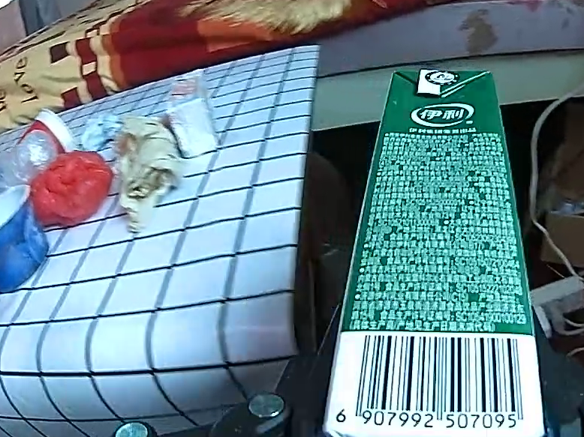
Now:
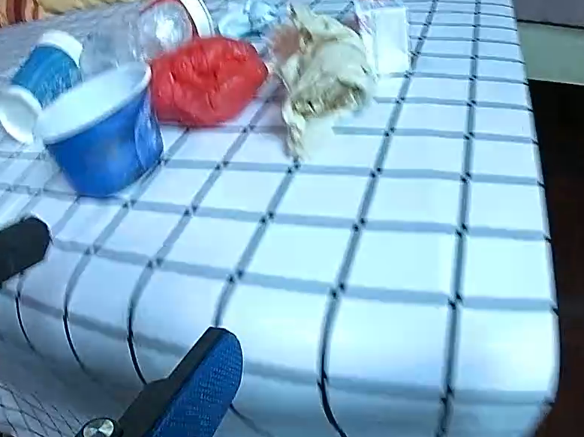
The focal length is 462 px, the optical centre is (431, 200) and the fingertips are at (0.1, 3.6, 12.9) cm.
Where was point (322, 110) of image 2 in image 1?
[148, 192]
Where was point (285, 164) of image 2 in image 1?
[128, 238]
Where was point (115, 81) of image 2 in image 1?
[6, 200]
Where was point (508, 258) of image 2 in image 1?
[264, 264]
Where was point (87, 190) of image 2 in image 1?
[3, 288]
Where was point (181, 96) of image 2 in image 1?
[54, 204]
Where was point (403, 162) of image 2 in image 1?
[204, 217]
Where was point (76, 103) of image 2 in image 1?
out of view
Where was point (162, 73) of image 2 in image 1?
[39, 188]
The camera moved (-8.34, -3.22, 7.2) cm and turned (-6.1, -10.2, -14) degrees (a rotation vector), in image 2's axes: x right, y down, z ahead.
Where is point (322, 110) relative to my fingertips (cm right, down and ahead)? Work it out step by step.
Same point in image 1: (148, 192)
Lens distortion: too large to triangulate
Estimated depth ~ 24.7 cm
Right of the camera ~ -6.0 cm
Down from the camera ~ -5.0 cm
Offset = (right, down, depth) - fingertips = (-6.0, -5.0, 24.7) - (0.1, 3.6, 12.9) = (-6.1, -8.6, 11.8) cm
Between the fingers? no
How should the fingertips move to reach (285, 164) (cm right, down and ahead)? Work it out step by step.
Same point in image 1: (128, 238)
Lens distortion: too large to triangulate
Estimated depth ~ 23.9 cm
Right of the camera ~ -7.8 cm
Down from the camera ~ -1.9 cm
Offset = (right, down, depth) - fingertips = (-7.8, -1.9, 23.9) - (0.1, 3.6, 12.9) = (-7.9, -5.5, 11.0) cm
Between the fingers? no
